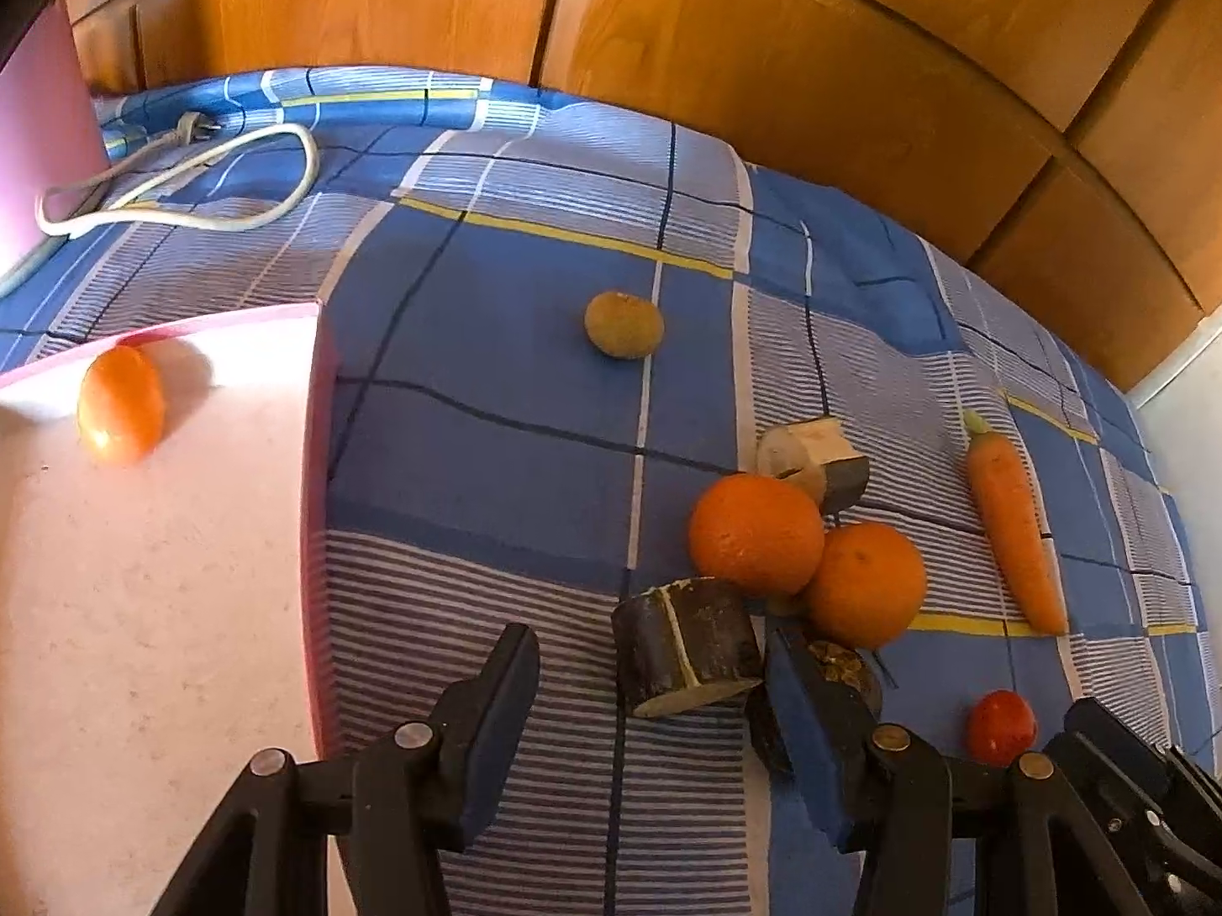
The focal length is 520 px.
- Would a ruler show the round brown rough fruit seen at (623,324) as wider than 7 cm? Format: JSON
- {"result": false}
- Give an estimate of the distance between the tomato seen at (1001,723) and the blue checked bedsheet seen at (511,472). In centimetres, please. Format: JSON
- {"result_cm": 19.1}
